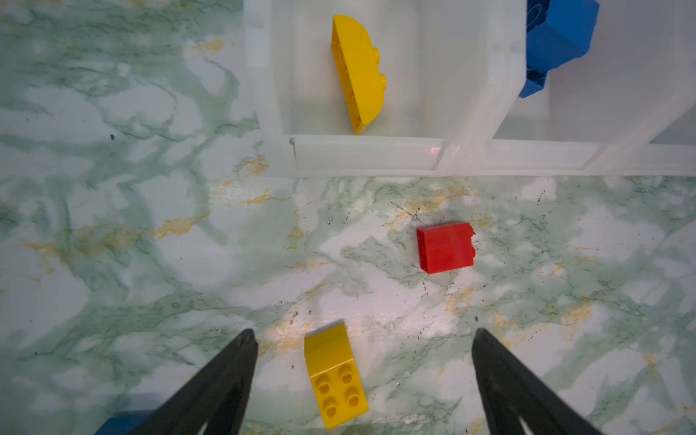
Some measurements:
Input: Given the blue lego at [562, 21] and the small red lego at [446, 249], which one is closer to the end-effector's fingertips?
Output: the small red lego
Input: How should the gripper move laterally to back off from the yellow studded plastic brick at [332, 369]: to the right or to the left?
Output: right
Input: Looking at the photo, should the gripper move up or down to increase its distance from the yellow studded plastic brick at [332, 369]?
Output: up
Input: Determine whether a 3 inches forward translation of the gripper moves the fingertips beyond the point level with the yellow studded plastic brick at [332, 369]. True or false?
Output: true
